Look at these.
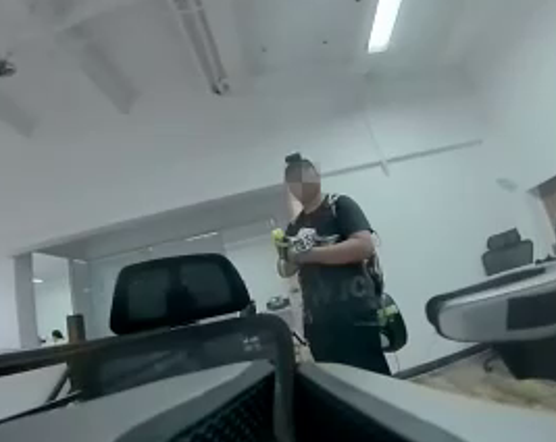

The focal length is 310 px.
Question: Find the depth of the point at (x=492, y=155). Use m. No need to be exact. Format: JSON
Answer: {"estimate_m": 3.1}

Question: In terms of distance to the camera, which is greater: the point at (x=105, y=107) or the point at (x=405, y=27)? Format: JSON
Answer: {"estimate": "point at (x=105, y=107)"}

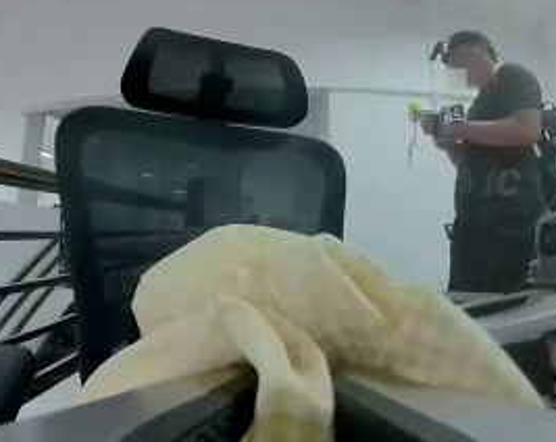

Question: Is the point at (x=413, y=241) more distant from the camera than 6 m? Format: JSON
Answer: {"estimate": false}

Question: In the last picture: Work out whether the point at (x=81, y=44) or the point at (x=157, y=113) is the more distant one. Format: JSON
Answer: {"estimate": "point at (x=81, y=44)"}

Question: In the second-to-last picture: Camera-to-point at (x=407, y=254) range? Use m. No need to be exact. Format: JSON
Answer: {"estimate_m": 3.0}

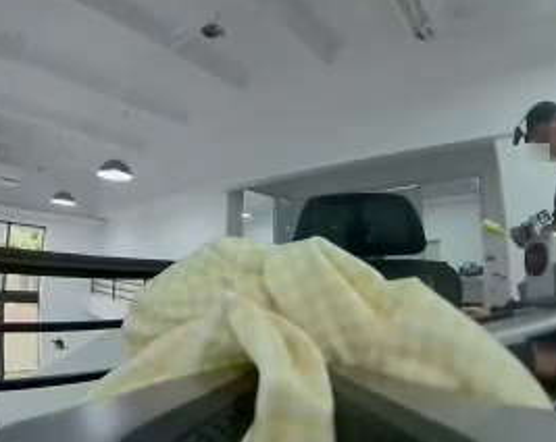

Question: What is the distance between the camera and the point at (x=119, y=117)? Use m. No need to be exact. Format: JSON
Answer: {"estimate_m": 4.8}

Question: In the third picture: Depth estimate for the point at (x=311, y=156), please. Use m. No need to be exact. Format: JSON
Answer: {"estimate_m": 3.7}

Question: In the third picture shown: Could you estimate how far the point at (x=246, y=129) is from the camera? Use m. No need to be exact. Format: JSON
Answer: {"estimate_m": 4.4}

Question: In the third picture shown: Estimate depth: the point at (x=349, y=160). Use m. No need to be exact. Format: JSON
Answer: {"estimate_m": 3.4}

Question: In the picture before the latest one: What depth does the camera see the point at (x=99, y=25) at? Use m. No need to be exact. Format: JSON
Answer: {"estimate_m": 2.9}

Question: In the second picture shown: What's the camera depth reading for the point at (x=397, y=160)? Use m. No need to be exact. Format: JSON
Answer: {"estimate_m": 2.8}

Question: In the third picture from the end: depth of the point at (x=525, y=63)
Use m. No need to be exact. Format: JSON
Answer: {"estimate_m": 2.4}

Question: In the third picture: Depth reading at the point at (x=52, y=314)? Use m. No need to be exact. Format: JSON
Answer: {"estimate_m": 5.9}

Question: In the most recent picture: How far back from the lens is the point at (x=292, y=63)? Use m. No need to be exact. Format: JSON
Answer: {"estimate_m": 3.9}

